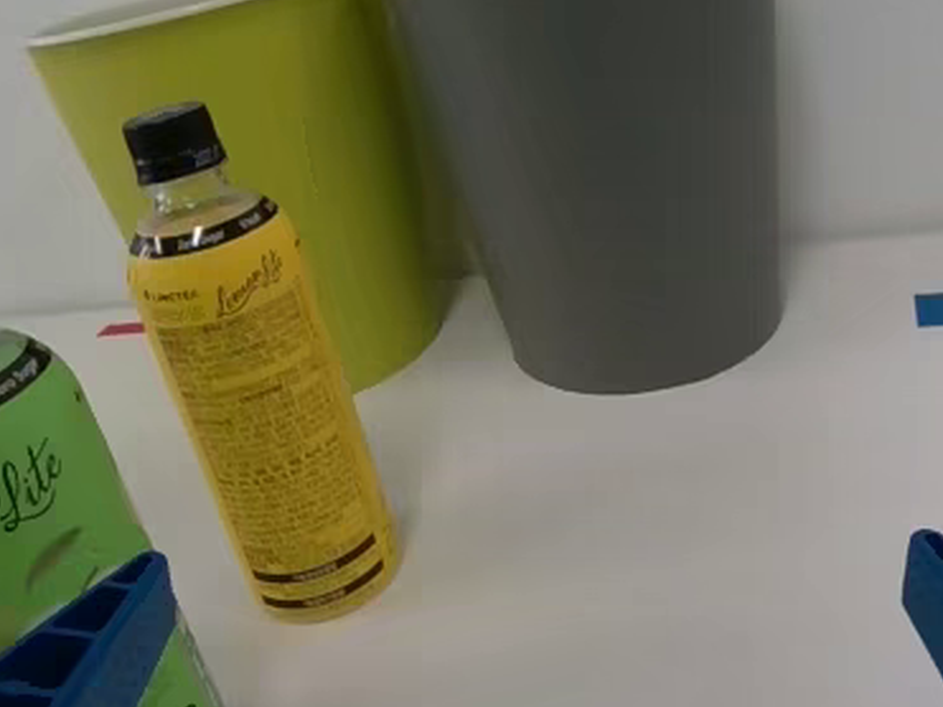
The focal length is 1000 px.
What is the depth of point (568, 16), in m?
0.420
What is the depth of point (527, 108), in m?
0.448
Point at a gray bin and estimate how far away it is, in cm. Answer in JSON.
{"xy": [608, 156], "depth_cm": 45.5}
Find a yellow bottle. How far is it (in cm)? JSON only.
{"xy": [252, 408], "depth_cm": 36.1}
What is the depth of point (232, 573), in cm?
44.4
